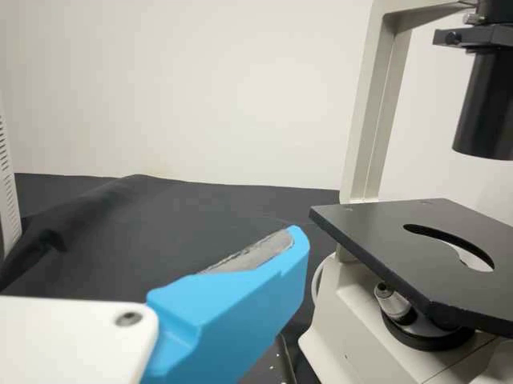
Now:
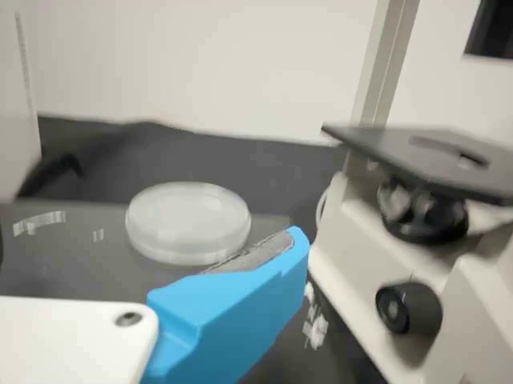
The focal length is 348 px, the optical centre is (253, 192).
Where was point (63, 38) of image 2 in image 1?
[47, 101]
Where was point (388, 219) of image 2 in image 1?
[388, 316]
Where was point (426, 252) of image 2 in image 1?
[433, 362]
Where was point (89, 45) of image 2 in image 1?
[73, 106]
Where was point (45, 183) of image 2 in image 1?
[25, 266]
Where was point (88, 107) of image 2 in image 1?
[75, 166]
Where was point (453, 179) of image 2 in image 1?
[456, 302]
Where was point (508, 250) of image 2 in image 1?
out of view
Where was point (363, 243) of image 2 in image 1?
[364, 341]
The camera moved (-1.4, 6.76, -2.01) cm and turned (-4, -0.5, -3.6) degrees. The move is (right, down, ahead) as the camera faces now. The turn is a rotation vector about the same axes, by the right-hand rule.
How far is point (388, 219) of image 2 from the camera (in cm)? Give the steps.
Match in image 1: (388, 316)
Lens distortion: small
Without the rotation = (388, 316) rotated by (4, 0.5, 3.6) degrees = (381, 298)
Disparity in y = 298 - 219 = 79 px
Pixels from centre = 298 - 192 = 106 px
Depth = (focal length * move down - pixels from centre * move ahead) / disparity = (348 * 6.76 - 106 * (-2.01)) / 79 = (2352.48 - (-213.06)) / 79 = 2565.54 / 79 = 32.5 cm
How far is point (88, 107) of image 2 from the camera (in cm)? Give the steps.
Match in image 1: (75, 166)
Lens distortion: small
Without the rotation = (75, 166) rotated by (4, 0.5, 3.6) degrees = (80, 130)
Disparity in y = 130 - 107 = 23 px
Pixels from centre = 130 - 192 = -62 px
Depth = (focal length * move down - pixels from centre * move ahead) / disparity = (348 * 6.76 - (-62) * (-2.01)) / 23 = (2352.48 - 124.62) / 23 = 2227.86 / 23 = 96.9 cm
